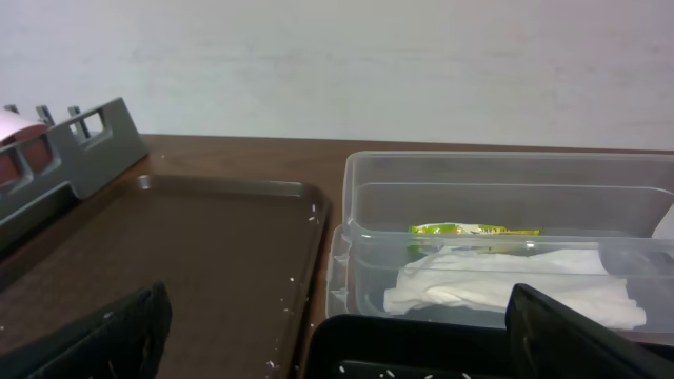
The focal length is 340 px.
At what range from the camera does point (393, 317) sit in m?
0.244

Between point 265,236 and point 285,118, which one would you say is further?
point 285,118

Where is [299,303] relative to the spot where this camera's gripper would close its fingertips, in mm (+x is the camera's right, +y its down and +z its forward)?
(-30, 66, 203)

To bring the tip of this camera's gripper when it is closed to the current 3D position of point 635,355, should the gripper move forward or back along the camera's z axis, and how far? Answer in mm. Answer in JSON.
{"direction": "back", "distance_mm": 35}

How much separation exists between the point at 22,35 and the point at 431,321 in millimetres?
790

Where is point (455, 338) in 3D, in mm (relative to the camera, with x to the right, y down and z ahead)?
(86, 106, 239)

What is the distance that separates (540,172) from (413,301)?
18.3 centimetres

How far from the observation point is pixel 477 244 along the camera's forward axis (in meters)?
0.305

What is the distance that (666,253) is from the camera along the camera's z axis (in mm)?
323

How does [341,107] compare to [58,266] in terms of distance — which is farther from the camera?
[341,107]

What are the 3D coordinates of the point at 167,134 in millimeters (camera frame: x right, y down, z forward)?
(-321, -104, 659)

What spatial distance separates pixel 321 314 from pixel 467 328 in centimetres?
11.7

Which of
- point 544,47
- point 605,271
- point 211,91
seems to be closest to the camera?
point 605,271

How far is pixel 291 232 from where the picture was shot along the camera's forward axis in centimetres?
38.6

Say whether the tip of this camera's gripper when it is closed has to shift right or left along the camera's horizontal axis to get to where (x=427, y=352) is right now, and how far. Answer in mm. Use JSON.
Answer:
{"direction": "right", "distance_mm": 68}

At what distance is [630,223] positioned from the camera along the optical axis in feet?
1.125

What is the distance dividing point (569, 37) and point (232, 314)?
0.588 m

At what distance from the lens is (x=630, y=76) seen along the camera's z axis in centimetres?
52.0

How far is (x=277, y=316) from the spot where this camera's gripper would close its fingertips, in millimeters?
211

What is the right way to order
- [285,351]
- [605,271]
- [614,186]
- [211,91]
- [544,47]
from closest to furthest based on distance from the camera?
[285,351]
[605,271]
[614,186]
[544,47]
[211,91]

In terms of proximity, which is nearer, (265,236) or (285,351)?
(285,351)

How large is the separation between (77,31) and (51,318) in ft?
1.697

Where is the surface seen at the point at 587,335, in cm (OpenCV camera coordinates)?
(5.1, 3.0, 6.8)

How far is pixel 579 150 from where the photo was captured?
1.902 feet

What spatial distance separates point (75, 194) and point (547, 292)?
54.1 centimetres

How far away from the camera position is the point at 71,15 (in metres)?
0.565

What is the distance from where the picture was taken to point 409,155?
32.8 cm
